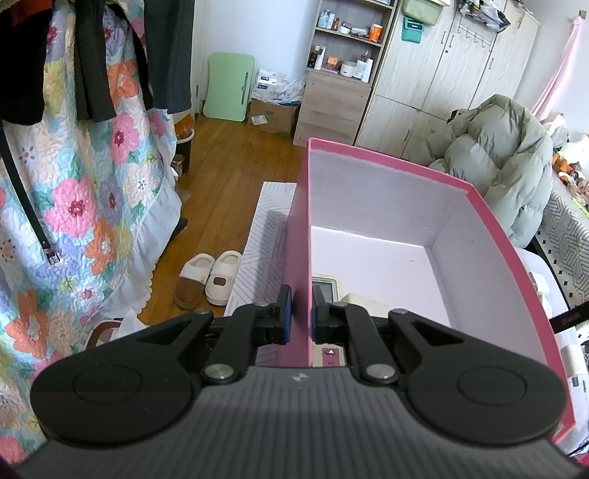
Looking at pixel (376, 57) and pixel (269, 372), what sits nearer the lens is pixel (269, 372).
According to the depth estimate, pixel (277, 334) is 9.5 cm from the camera.
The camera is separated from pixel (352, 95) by 173.6 cm.
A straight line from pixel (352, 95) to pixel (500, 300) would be 183.5 cm long.
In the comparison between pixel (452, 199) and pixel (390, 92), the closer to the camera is pixel (452, 199).
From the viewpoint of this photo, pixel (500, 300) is 20.0 cm away.
